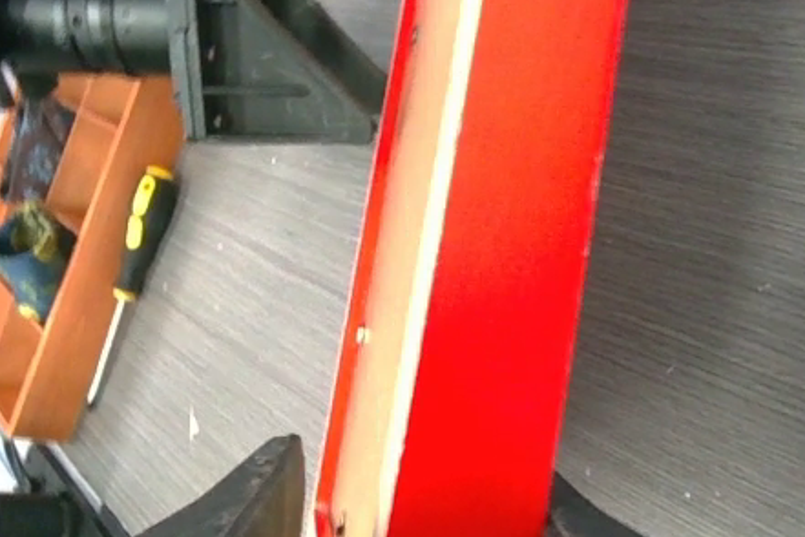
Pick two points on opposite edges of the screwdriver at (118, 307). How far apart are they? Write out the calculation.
True size ≈ 20.2 cm
Edge pixels: (86, 404), (164, 170)
Size in the image = sqrt((164 - 86)^2 + (404 - 170)^2) = 247 px
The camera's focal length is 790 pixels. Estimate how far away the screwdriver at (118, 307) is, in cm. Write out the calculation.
Distance from the camera = focal length * true size / size in the image = 790 * 20.2 / 247 = 64.6 cm
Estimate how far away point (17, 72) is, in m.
0.414
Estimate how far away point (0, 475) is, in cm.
73.0
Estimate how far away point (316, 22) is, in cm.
44.5
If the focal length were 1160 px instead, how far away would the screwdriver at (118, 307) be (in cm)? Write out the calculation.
Distance from the camera = focal length * true size / size in the image = 1160 * 20.2 / 247 = 94.9 cm
